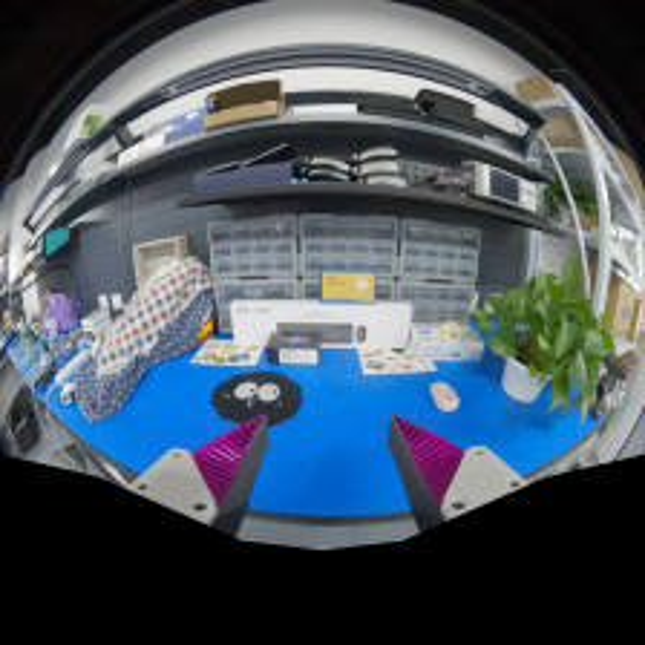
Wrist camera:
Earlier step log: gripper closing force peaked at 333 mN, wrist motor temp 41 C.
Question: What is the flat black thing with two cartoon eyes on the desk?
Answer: It looks like a mouse pad or mat with a cartoon face.

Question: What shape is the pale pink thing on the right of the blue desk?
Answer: A rounded oval

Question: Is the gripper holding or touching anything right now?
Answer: No, nothing

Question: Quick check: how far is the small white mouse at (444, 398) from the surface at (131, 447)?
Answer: 26.8in.

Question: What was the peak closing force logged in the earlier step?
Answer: The peak closing force was 333 mN.

